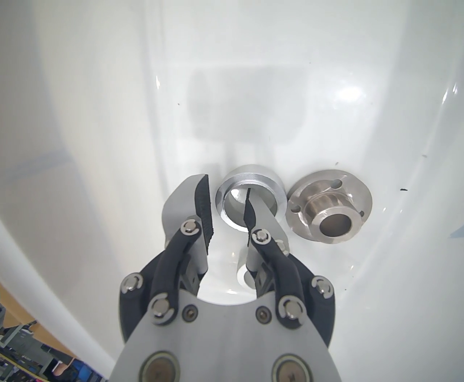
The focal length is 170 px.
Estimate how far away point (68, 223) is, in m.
0.14
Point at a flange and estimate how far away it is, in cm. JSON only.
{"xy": [329, 206], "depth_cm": 10.3}
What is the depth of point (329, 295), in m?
0.07
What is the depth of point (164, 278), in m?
0.07
